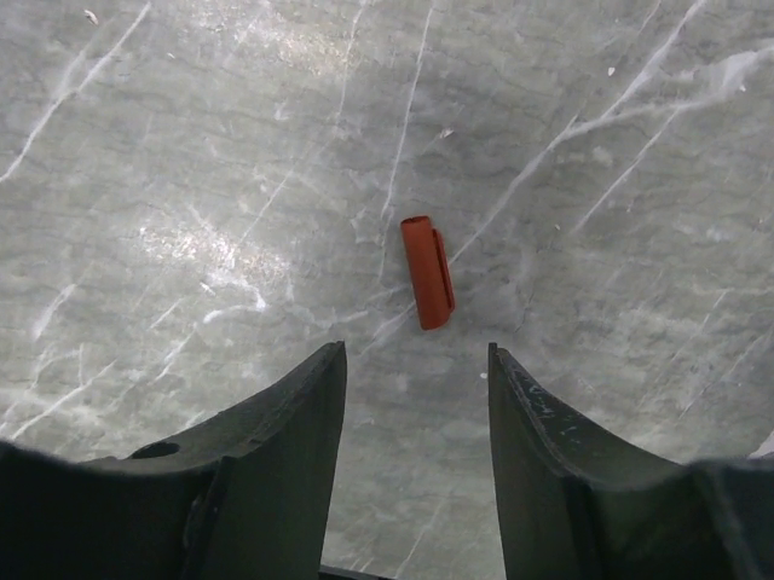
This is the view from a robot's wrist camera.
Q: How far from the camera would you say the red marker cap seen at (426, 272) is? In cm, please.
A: Close to 19.4cm.
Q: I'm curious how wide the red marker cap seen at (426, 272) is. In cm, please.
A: About 1.5cm across.
